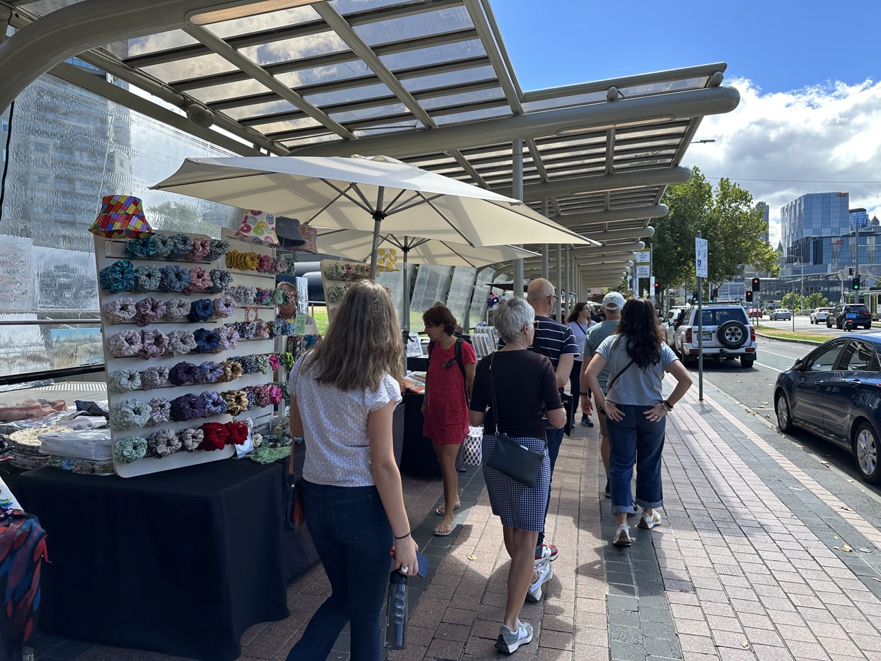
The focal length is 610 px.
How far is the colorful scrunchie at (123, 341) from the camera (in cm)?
318.8
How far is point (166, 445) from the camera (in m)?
3.299
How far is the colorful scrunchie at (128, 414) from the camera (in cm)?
320.3
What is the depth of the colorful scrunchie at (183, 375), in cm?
341.4
